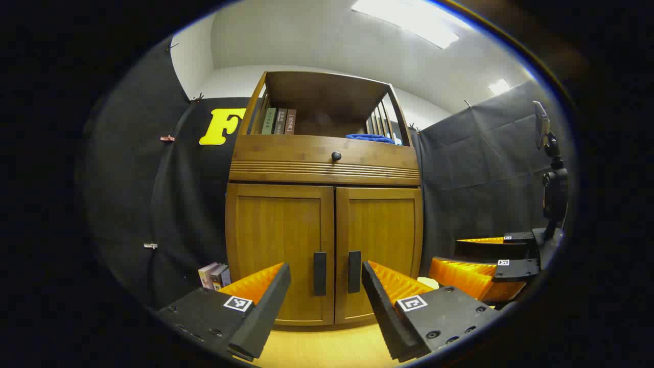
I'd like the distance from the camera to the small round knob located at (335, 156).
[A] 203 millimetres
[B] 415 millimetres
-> [B] 415 millimetres
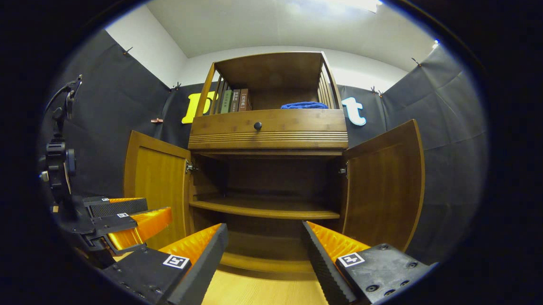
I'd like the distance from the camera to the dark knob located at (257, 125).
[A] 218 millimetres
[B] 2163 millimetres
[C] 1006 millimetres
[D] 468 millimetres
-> [D] 468 millimetres
